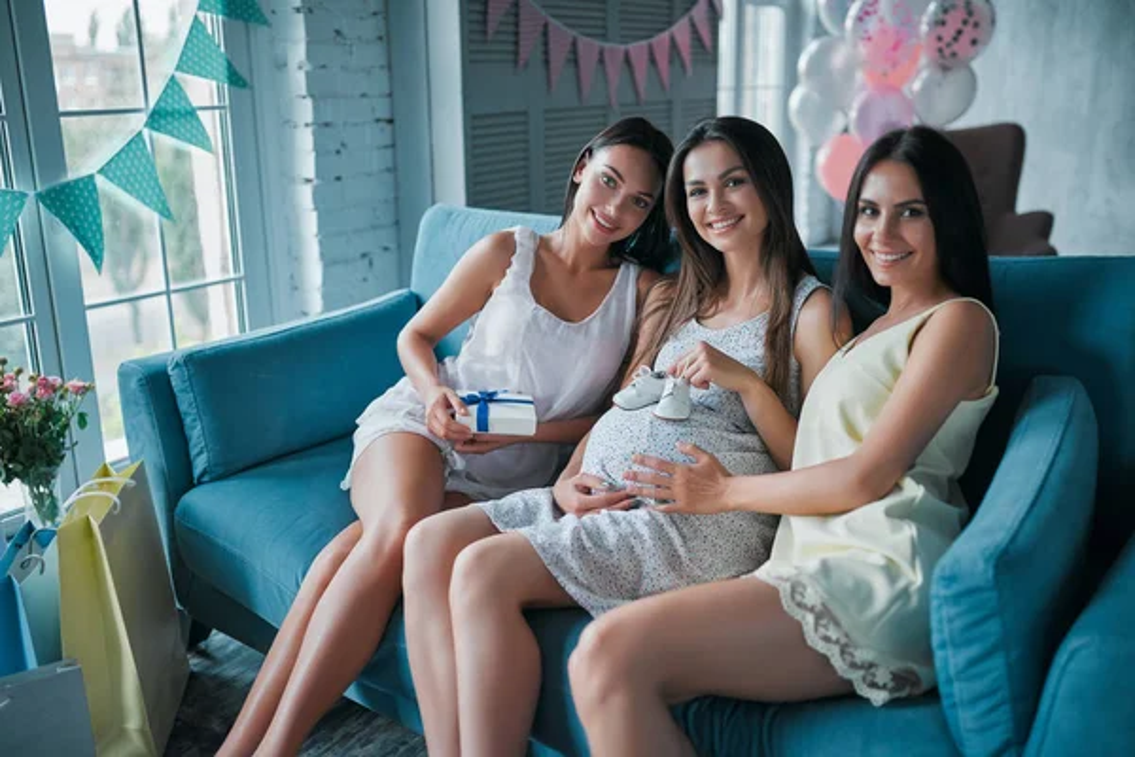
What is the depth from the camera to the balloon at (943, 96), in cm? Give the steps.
Edges: (909, 95), (976, 95)
Actual size across the line of sight ~ 25.0 cm
Apparent size = 976 - 909 = 67 px
Focal length ~ 1010 px
Depth = focal length * actual size / apparent size = 1010 * 25.0 / 67 = 376.9 cm
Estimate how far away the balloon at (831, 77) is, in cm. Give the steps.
Edges: (839, 36), (840, 109)
Actual size across the line of sight ~ 29.1 cm
Apparent size = sqrt((840 - 839)**2 + (109 - 36)**2) = 73 px
Depth = focal length * actual size / apparent size = 1010 * 29.1 / 73 = 402.6 cm
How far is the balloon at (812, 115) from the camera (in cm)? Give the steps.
Edges: (791, 92), (840, 132)
Actual size across the line of sight ~ 26.0 cm
Apparent size = sqrt((840 - 791)**2 + (132 - 92)**2) = 63 px
Depth = focal length * actual size / apparent size = 1010 * 26.0 / 63 = 416.8 cm
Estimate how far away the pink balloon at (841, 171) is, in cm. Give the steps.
Edges: (853, 135), (829, 195)
Actual size across the line of sight ~ 26.3 cm
Apparent size = sqrt((853 - 829)**2 + (195 - 135)**2) = 65 px
Depth = focal length * actual size / apparent size = 1010 * 26.3 / 65 = 408.7 cm
